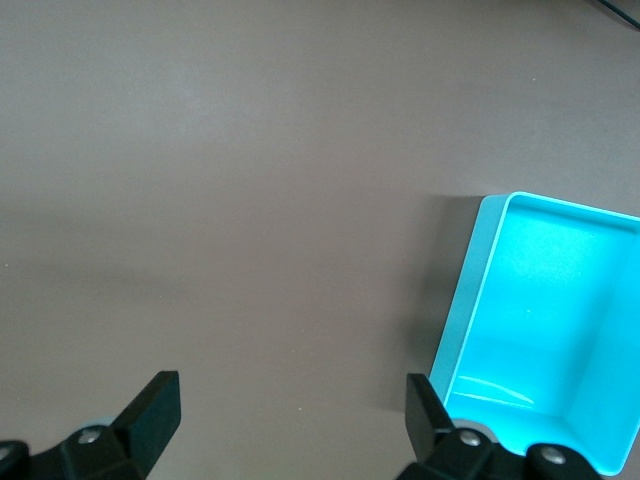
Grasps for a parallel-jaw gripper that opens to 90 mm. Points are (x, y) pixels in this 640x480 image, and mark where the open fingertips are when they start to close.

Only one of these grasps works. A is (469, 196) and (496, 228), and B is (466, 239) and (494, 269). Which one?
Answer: B

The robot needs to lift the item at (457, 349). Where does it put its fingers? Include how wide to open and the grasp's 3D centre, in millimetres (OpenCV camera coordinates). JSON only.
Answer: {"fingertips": [[446, 295], [498, 271]], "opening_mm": 69, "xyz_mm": [182, 51, 469]}

